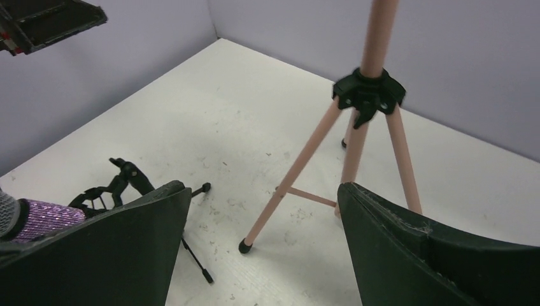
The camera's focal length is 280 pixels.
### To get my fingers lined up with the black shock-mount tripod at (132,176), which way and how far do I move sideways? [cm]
Roughly 16.3 cm left for the black shock-mount tripod at (132,176).

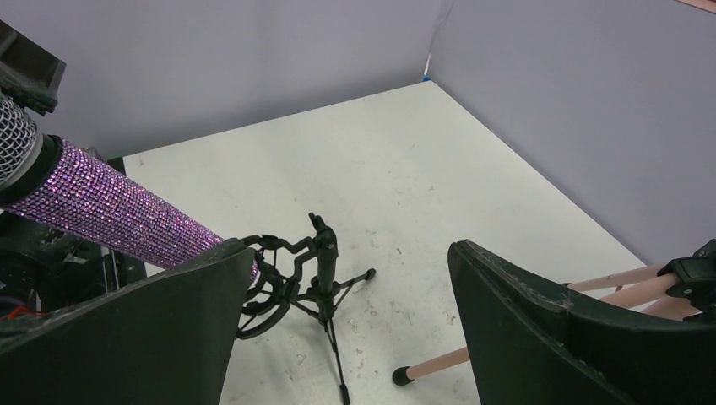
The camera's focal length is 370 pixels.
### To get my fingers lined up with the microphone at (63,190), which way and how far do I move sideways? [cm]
Roughly 13.3 cm left for the microphone at (63,190).

